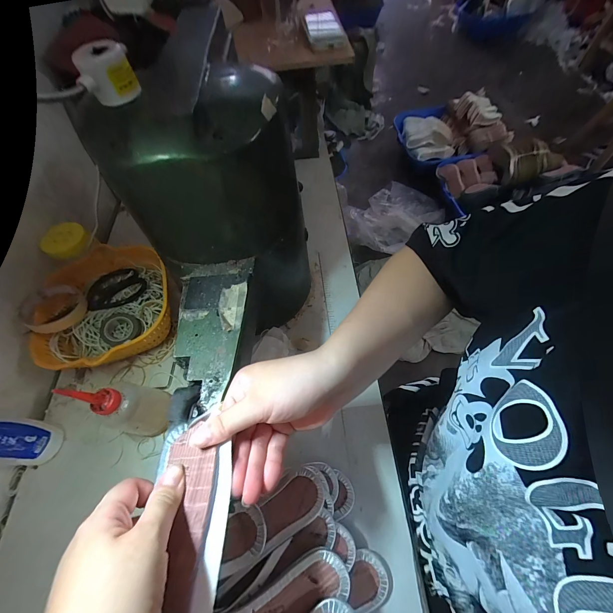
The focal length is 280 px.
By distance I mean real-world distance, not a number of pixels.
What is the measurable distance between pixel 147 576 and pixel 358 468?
0.291m

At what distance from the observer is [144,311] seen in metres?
0.467

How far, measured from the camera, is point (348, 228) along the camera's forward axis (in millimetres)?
1456

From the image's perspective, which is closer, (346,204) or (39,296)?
(39,296)

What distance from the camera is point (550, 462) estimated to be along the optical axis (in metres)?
0.177

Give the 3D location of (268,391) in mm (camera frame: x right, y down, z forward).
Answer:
(-30, 68, 227)

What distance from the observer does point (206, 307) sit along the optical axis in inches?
12.14

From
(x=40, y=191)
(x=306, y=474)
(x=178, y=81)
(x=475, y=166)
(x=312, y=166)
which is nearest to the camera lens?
(x=178, y=81)

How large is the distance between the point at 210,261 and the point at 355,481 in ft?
1.125

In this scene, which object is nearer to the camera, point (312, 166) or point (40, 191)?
point (40, 191)

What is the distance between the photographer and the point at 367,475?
38.3 cm

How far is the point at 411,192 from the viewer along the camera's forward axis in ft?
4.987

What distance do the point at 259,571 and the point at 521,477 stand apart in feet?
0.896

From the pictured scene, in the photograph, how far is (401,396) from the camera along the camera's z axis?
1.622 feet

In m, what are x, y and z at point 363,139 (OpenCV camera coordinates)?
(0.357, -1.053, 1.785)

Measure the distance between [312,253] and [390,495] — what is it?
0.420m

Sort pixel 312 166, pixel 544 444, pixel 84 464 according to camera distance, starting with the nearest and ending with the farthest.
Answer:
pixel 544 444 < pixel 84 464 < pixel 312 166

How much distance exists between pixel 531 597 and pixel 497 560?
0.028 m

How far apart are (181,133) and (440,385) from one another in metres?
0.507

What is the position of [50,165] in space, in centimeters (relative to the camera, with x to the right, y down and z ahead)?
(-44.6, -24.6, 49.4)

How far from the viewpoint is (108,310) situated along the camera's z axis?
18.09 inches

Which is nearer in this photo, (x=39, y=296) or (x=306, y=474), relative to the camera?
(x=306, y=474)

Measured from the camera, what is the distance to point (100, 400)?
32.3 cm
